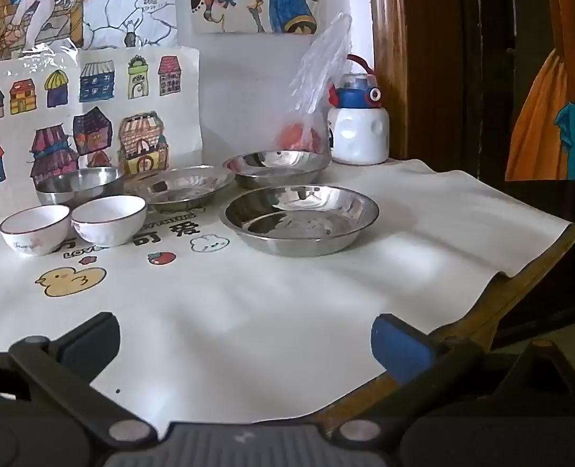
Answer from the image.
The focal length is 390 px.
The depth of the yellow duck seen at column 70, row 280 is 13.0 inches.
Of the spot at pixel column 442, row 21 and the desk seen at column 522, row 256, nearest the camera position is the desk seen at column 522, row 256.
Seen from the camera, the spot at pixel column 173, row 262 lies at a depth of 14.5 inches.
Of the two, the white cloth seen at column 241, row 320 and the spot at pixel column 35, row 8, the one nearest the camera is the white cloth seen at column 241, row 320.
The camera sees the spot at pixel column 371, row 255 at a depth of 14.6 inches.
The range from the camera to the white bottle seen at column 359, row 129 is 25.4 inches.
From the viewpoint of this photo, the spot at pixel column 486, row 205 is 18.8 inches away.
